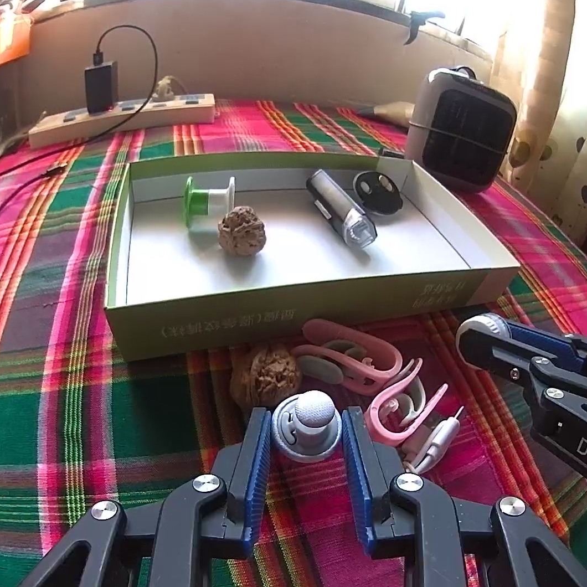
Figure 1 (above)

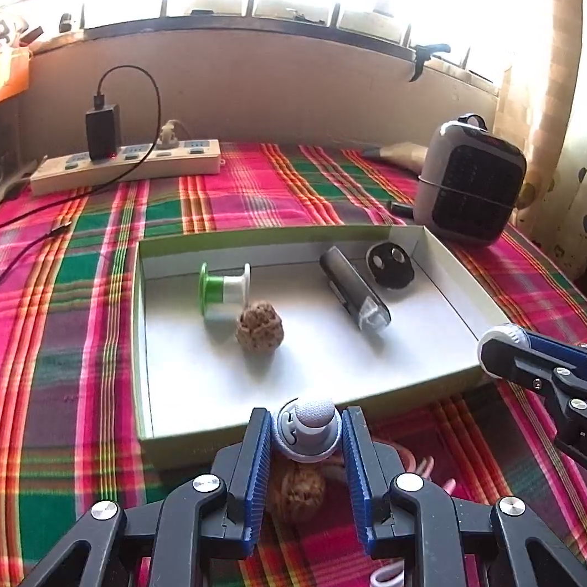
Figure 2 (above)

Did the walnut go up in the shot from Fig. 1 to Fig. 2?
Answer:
No
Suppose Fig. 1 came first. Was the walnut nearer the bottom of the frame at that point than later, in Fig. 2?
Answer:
No
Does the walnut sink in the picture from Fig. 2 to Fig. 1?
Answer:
No
